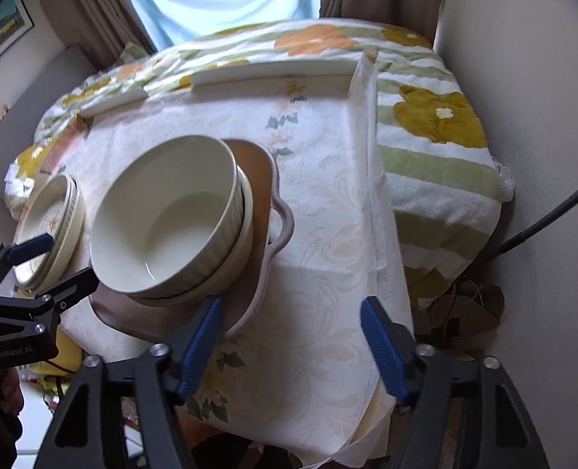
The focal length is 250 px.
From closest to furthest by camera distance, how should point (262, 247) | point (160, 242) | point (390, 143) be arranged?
point (262, 247), point (160, 242), point (390, 143)

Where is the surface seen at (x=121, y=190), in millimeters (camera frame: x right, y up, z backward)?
(-120, 31, -144)

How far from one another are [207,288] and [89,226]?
0.252 metres

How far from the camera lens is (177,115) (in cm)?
30.4

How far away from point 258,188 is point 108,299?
12.3 cm

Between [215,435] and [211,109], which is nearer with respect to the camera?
[215,435]

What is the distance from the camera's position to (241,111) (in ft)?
0.921

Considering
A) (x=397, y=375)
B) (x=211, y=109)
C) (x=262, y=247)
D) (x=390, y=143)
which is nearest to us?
(x=397, y=375)

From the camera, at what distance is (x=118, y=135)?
320 mm

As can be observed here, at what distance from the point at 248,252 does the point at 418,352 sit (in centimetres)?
9.5

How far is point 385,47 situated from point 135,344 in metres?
1.011

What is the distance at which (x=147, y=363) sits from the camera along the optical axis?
0.064m

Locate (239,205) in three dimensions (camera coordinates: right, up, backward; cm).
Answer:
(-2.5, 1.5, -12.6)

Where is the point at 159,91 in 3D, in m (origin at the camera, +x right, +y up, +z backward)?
(-0.467, 0.515, -0.690)

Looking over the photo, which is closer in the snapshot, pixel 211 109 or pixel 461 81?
pixel 211 109

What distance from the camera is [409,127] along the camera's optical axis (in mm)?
463

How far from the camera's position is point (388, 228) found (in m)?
0.144

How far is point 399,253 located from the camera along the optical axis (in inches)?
5.31

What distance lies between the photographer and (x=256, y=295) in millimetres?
120

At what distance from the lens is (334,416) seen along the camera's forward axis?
134 millimetres

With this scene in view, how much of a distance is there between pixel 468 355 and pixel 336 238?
2.353 ft

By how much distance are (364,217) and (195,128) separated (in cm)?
23.8

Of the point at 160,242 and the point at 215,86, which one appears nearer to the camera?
the point at 160,242
